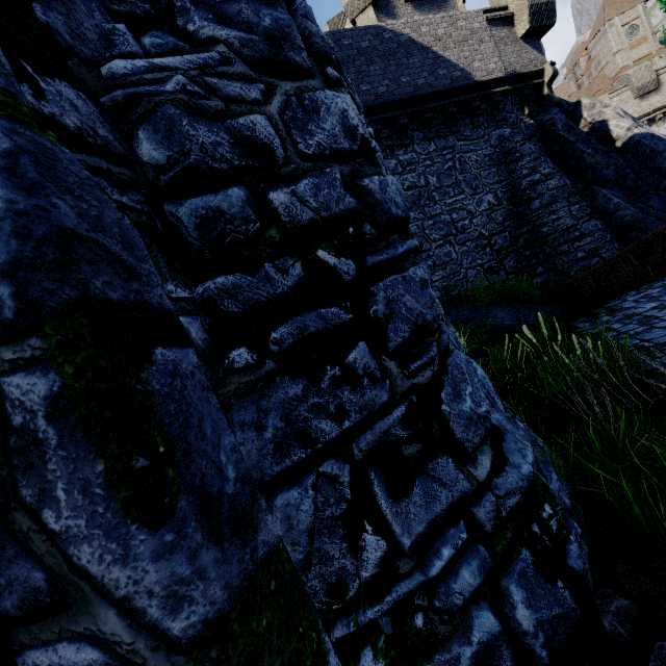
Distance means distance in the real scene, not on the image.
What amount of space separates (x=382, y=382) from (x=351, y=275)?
2.03 feet

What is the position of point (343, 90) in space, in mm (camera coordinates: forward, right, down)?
(2283, 75, -1666)

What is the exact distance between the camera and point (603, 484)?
103 inches

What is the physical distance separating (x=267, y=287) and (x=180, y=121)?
0.79 m

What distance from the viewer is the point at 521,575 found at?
5.85 ft

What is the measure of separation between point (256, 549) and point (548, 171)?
47.6ft

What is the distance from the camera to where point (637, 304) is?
7.23 m

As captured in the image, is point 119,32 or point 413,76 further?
point 413,76

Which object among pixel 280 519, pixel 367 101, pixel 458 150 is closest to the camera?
pixel 280 519

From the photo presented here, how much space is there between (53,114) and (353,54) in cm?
1228

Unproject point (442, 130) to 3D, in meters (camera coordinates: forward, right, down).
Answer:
(11.57, 3.81, -7.03)

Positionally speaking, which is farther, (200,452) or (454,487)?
(454,487)

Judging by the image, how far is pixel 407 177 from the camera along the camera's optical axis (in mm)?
11086

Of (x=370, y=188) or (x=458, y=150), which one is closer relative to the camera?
(x=370, y=188)

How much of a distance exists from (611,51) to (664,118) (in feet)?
171

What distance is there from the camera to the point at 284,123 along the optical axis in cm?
184

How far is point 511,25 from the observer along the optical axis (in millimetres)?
12125

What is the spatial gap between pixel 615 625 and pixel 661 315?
255 inches

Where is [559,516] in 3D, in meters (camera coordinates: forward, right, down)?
(2.24, 1.52, 1.24)

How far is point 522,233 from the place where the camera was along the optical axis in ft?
39.0

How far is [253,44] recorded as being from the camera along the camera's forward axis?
1.77m

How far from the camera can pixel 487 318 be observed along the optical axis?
31.9 feet

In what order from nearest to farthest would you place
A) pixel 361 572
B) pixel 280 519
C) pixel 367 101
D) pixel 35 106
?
pixel 35 106 → pixel 280 519 → pixel 361 572 → pixel 367 101
